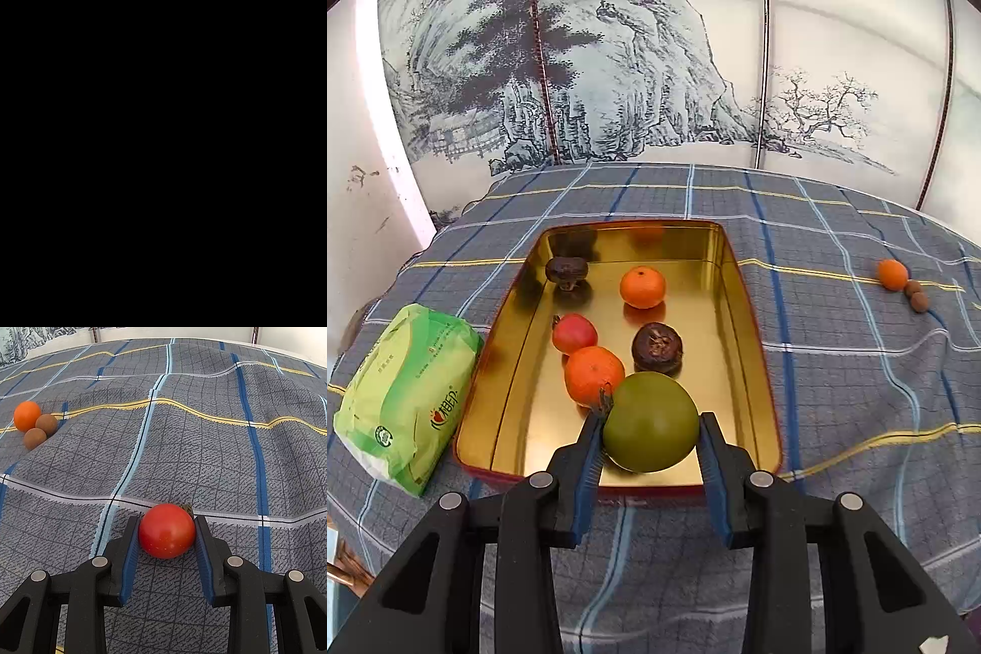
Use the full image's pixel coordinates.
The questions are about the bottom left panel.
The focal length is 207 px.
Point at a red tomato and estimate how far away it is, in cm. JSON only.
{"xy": [166, 530], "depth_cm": 10.2}
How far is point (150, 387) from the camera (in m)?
0.225
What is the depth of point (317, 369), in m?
0.338
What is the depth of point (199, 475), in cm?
15.4
